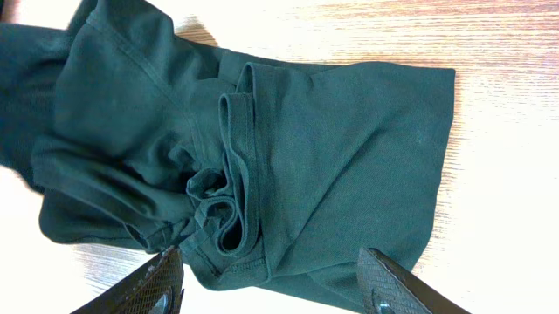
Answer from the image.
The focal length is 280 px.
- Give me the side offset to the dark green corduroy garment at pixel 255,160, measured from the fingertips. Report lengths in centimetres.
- Left 1.6 centimetres
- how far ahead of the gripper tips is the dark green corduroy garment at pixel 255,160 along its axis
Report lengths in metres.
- ~0.117 metres
